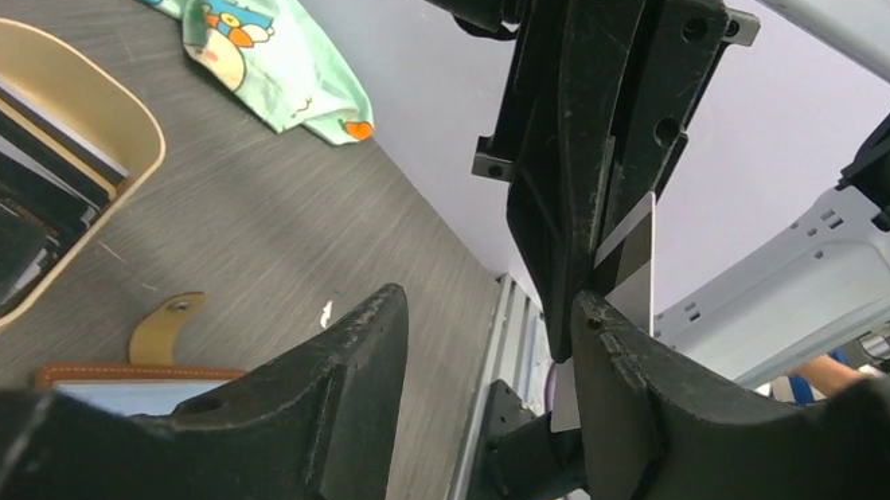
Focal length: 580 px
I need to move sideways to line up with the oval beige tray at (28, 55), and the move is 10in to the left.
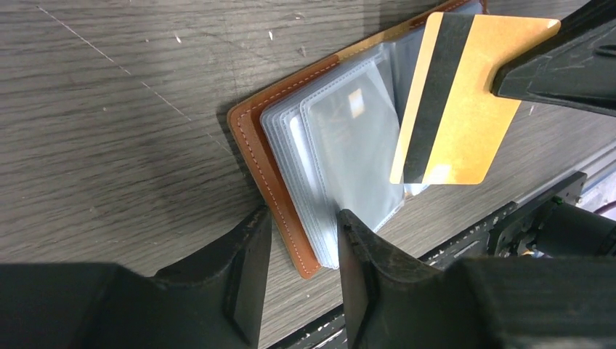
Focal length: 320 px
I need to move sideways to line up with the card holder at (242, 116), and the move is 1in to the left.
